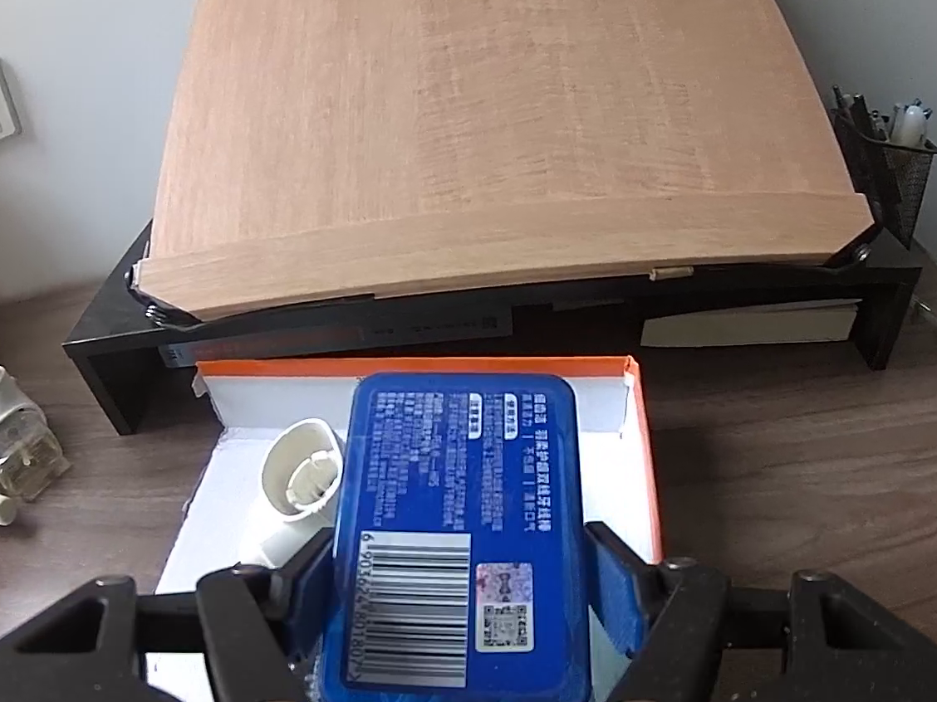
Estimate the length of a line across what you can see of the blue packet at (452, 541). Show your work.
True size ~ 5.1 cm
Endpoints: (335, 541), (581, 541)
Apparent size = 581 - 335 = 246 px
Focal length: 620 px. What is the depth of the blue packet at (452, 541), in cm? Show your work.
Distance = focal length * true size / apparent size = 620 * 5.1 / 246 = 12.9 cm
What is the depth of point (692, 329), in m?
0.338
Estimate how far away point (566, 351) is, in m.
0.365
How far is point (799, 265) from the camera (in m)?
0.269
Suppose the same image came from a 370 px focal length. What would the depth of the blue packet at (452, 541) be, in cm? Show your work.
Distance = focal length * true size / apparent size = 370 * 5.1 / 246 = 7.7 cm
